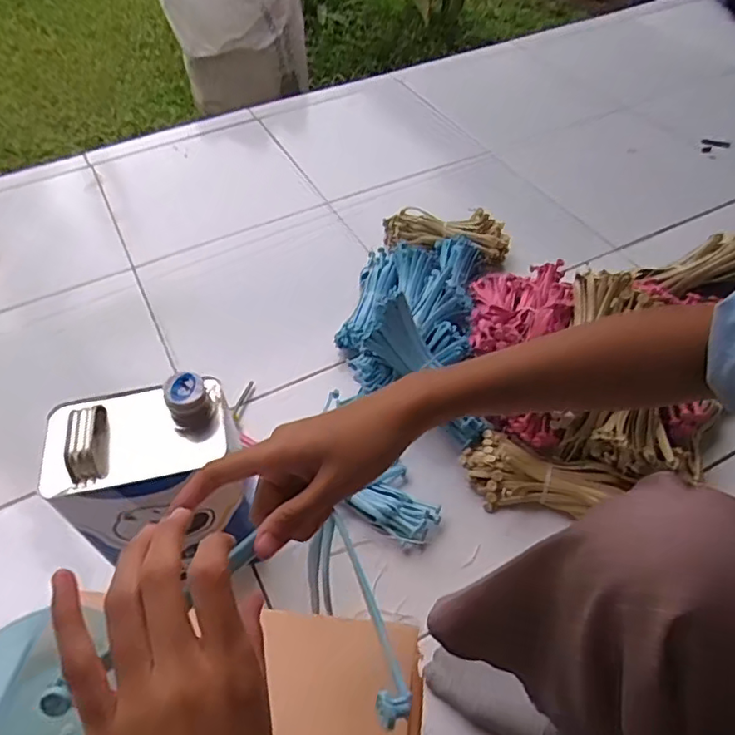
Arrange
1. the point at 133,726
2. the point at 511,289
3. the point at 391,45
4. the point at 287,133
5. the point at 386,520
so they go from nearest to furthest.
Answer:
the point at 133,726
the point at 386,520
the point at 511,289
the point at 287,133
the point at 391,45

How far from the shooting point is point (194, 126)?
1.334 metres

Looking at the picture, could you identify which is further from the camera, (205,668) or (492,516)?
(492,516)

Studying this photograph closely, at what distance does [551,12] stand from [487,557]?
97.24 inches

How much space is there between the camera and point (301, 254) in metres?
1.193

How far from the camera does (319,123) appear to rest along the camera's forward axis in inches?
62.34

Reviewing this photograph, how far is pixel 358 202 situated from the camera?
115.8 centimetres

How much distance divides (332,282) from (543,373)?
0.949 m

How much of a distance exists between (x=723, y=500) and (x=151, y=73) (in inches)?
88.99

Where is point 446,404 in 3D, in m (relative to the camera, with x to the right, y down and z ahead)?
(0.045, 0.021, 0.333)

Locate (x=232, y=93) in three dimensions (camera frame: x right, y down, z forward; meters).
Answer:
(-0.367, -0.744, 1.565)

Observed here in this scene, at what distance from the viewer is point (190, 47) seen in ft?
4.716

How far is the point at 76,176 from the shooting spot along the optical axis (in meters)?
1.187

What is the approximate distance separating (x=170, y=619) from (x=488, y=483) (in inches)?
21.56

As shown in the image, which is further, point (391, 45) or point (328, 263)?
point (391, 45)

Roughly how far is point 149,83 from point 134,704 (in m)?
2.192

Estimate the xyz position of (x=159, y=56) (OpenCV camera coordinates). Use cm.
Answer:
(-75.7, -113.2, 209.4)

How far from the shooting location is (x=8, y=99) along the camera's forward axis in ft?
6.140

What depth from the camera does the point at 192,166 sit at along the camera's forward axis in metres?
1.304

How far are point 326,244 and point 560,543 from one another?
916mm

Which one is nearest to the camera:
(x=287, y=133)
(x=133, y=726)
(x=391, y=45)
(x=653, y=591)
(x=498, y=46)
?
(x=133, y=726)

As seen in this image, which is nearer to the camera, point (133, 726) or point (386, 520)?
point (133, 726)

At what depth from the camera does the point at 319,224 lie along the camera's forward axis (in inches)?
44.14
